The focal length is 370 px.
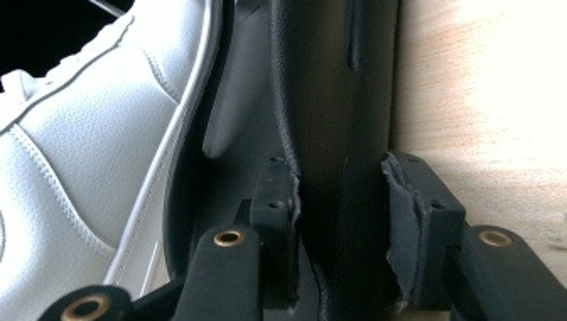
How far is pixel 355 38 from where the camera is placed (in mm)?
101

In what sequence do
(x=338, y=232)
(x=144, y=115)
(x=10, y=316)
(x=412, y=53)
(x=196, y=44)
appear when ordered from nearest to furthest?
(x=338, y=232)
(x=412, y=53)
(x=10, y=316)
(x=144, y=115)
(x=196, y=44)

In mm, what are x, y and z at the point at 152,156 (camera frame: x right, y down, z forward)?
(-67, -2, 194)

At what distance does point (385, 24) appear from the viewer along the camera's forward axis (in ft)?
0.362

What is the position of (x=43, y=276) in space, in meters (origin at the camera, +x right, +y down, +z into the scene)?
(-0.100, 0.048, 0.161)

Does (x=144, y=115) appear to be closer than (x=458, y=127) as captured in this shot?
No

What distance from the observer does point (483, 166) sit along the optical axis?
0.097 m

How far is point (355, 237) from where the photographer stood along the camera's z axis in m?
0.082

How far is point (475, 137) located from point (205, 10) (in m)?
0.181

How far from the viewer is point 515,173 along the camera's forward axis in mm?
91

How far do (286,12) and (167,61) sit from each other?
0.139 metres

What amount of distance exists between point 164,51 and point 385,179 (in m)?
0.162

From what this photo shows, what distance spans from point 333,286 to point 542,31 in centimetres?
9.0

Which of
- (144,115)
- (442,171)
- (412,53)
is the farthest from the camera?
(144,115)

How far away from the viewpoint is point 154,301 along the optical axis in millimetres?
67

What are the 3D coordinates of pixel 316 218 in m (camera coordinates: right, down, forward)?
(0.007, 0.013, 0.082)

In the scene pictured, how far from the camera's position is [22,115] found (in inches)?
6.82

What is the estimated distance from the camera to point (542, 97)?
3.58 inches

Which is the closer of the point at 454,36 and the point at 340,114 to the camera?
the point at 340,114

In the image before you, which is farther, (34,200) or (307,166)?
(34,200)

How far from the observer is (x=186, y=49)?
0.692ft

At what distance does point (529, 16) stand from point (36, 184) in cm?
19.5

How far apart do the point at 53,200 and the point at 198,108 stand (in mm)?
74
